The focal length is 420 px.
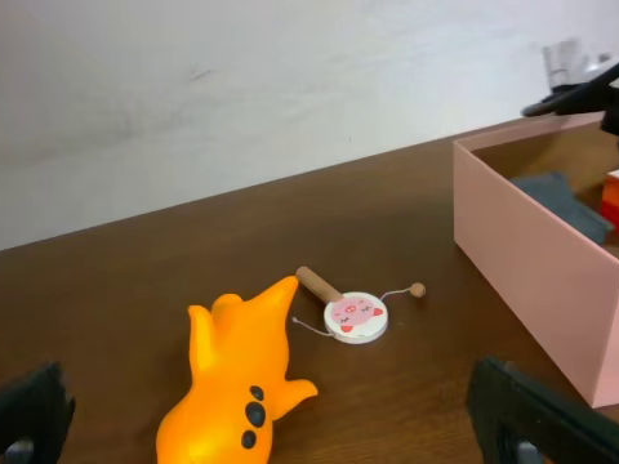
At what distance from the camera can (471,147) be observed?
35.9cm

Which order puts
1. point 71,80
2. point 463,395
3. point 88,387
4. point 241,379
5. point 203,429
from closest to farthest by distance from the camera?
1. point 203,429
2. point 241,379
3. point 463,395
4. point 88,387
5. point 71,80

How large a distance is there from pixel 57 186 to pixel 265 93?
0.333 metres

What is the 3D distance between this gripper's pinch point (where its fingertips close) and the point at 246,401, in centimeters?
14.7

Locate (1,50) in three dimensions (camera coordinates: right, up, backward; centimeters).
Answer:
(-38.8, 22.9, -49.3)

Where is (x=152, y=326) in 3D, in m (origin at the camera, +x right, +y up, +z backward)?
(-0.150, -0.091, -0.388)

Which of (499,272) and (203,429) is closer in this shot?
(203,429)

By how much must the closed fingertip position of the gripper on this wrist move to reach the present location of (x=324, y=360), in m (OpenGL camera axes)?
(0.020, -0.063, -0.223)

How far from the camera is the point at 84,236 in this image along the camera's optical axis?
59.3cm

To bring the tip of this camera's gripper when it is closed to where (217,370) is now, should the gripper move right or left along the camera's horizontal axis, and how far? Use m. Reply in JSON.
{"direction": "left", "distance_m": 0.045}

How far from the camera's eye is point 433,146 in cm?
61.9

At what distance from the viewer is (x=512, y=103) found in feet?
2.075

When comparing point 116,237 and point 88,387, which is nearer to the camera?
point 88,387

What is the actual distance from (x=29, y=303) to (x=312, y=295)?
1.124ft

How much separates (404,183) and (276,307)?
0.304 meters

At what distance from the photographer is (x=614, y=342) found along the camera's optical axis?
229 mm

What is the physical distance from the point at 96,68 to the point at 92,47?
2.6 cm

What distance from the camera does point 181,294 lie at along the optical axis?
0.424 metres

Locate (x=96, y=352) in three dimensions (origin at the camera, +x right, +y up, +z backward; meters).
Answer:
(-0.197, -0.112, -0.369)

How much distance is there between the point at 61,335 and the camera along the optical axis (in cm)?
40.2

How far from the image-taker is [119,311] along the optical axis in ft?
1.371

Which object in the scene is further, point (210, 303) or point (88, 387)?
point (210, 303)

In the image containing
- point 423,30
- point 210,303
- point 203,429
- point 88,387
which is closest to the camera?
point 203,429

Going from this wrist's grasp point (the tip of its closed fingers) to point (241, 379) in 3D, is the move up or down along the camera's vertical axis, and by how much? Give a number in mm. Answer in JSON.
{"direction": "down", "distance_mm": 52}

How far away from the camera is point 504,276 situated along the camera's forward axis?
12.91 inches

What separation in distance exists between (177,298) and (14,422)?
1.178 feet

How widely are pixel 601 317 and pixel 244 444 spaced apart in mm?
197
